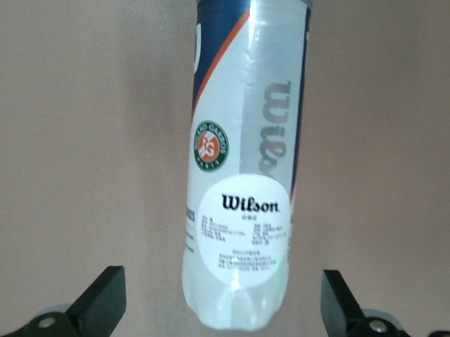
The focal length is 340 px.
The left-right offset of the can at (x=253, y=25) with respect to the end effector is 15 millimetres right.
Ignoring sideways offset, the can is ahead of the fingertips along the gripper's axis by 36 millimetres.
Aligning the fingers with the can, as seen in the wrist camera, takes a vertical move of 137 millimetres up.
